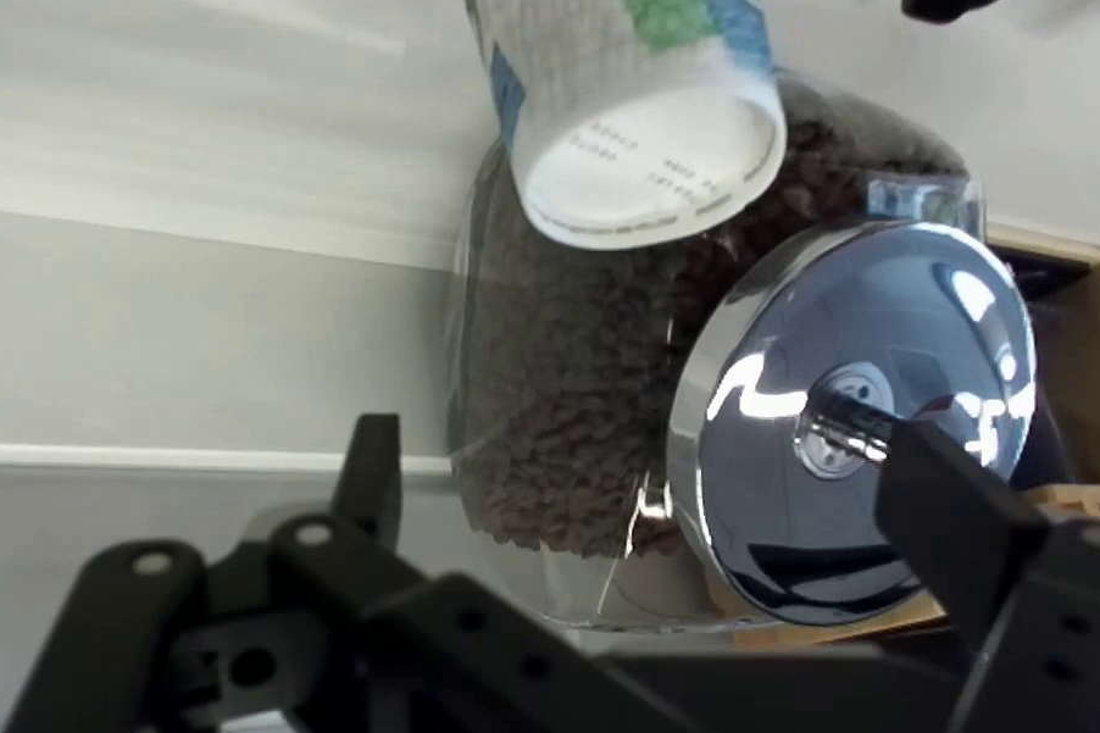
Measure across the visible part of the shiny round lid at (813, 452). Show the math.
True span ≈ 12.5 cm
Opposite edges: (721, 570), (979, 244)
Span in pixels = √((979 − 721)² + (570 − 244)²) = 416 px
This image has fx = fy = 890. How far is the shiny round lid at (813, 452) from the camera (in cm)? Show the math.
Distance = focal length × true span ÷ span in pixels = 890 × 12.5 ÷ 416 = 26.7 cm
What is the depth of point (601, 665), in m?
0.085
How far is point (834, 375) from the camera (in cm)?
27.0
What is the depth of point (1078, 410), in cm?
53.9
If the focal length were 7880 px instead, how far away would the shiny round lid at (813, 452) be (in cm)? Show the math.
Distance = focal length × true span ÷ span in pixels = 7880 × 12.5 ÷ 416 = 236.8 cm
